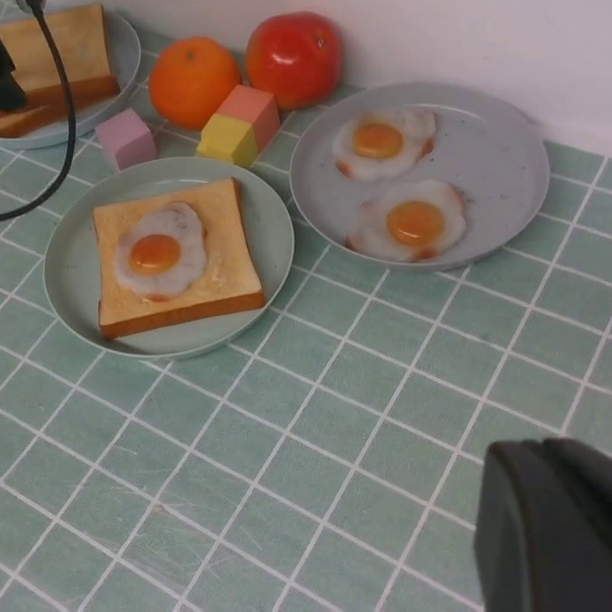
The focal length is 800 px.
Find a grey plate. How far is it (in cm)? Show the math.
Location: (488, 155)
Edge pixels: (290, 177), (548, 177)
Span in the image = 548 - 290 = 258 px
Real span ≈ 18.6 cm
Depth = focal length · real span / span in the image = 800 · 18.6 / 258 = 57.7 cm
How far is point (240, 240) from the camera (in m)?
0.57
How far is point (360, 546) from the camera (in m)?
0.46
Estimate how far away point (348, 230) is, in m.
0.59
